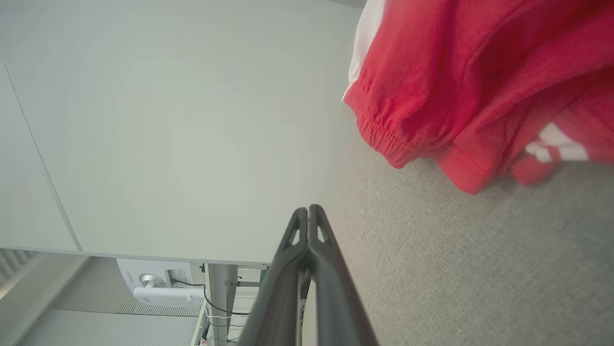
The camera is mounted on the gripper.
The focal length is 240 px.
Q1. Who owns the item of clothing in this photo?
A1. Can't tell from the photo.

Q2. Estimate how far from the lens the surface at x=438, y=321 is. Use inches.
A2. Approximately 7.1 inches

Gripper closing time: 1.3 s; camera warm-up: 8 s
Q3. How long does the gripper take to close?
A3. The gripper takes 1.3 s to close.

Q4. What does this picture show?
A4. A dark gripper points over a grey surface with a crumpled red and white piece of fabric on it, beside a large pale panel, with some equipment and cables in the background.

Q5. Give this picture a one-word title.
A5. Laundry

